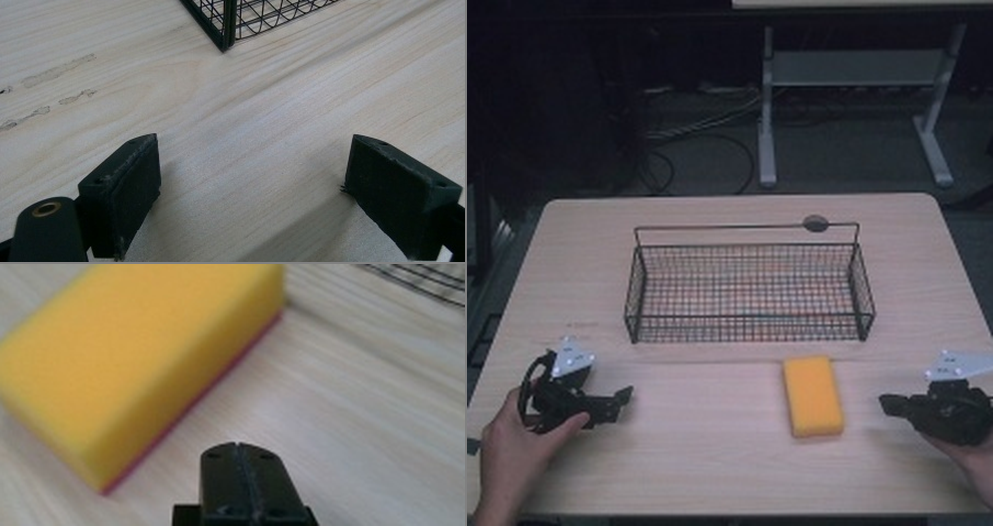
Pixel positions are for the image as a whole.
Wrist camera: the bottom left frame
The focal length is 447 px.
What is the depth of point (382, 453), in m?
0.153
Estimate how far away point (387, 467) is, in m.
0.149
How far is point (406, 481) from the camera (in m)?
0.146
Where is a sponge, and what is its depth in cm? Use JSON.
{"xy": [138, 344], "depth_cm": 15.8}
